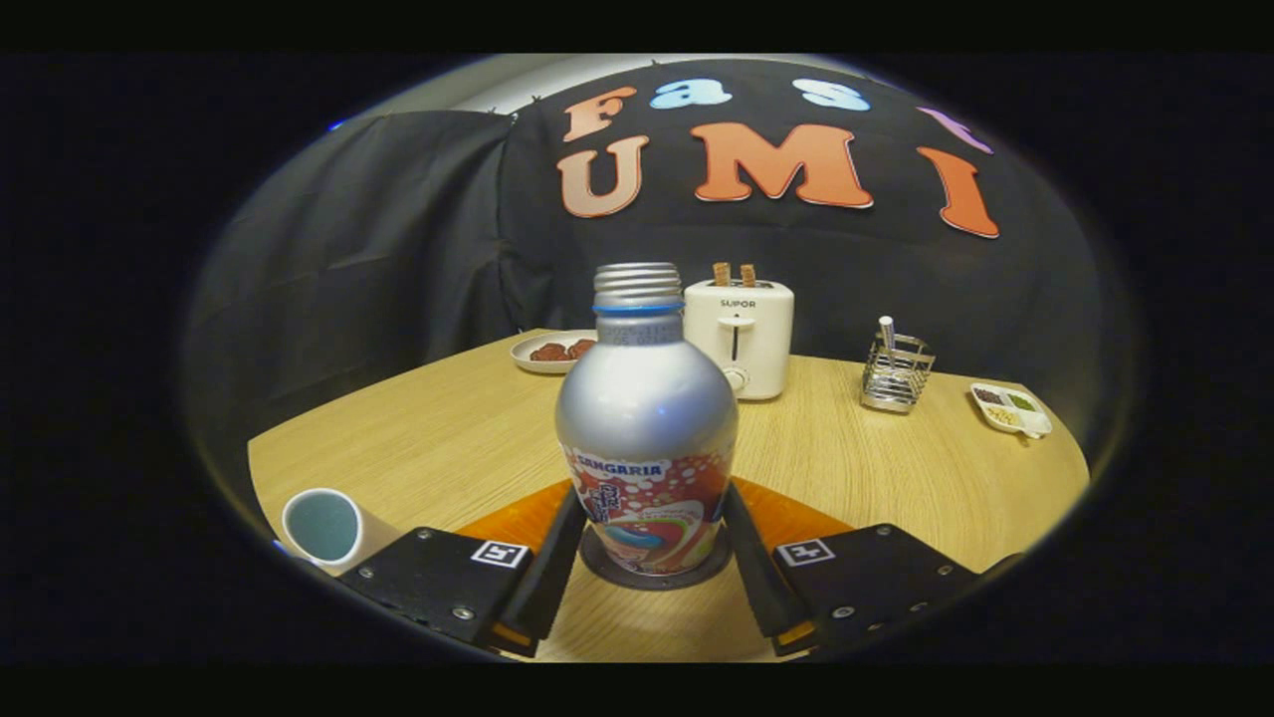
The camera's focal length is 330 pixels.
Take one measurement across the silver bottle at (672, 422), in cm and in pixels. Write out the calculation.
Physical size ≈ 6.0 cm
Opposite edges: (557, 402), (735, 434)
Size in pixels = √((735 − 557)² + (434 − 402)²) = 181 px
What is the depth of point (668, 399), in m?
0.094
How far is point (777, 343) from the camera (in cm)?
38.3
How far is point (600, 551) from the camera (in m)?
0.155
